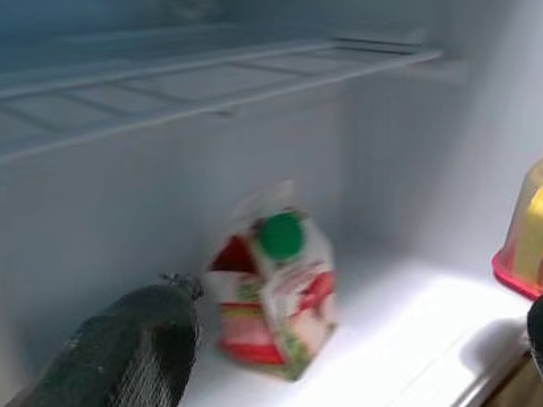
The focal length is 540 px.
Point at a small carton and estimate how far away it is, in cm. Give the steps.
Location: (270, 275)
Endpoints: (265, 191), (275, 372)
Size in pixels = sqrt((275 - 265)^2 + (372 - 191)^2) = 181 px
Real size: about 11.8 cm
Distance = focal length * real size / size in pixels = 540 * 11.8 / 181 = 35.2 cm
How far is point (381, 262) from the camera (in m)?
0.474
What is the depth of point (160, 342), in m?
0.081
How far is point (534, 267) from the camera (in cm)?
29.7
